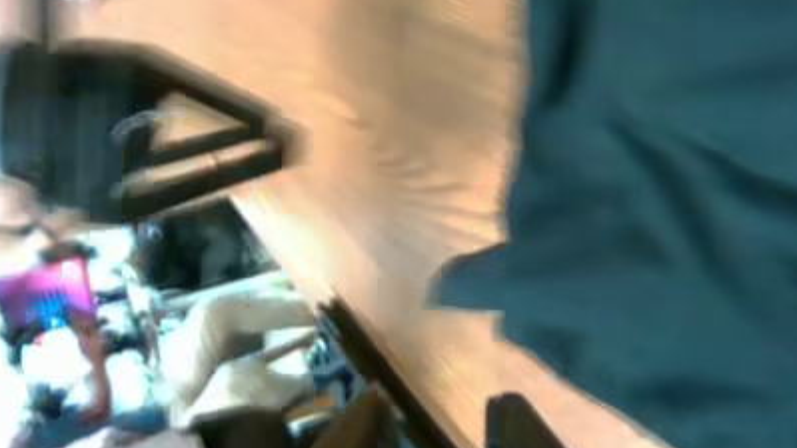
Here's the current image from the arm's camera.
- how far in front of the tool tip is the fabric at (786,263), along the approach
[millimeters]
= 122
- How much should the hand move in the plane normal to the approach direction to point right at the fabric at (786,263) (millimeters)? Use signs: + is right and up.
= (121, -46)
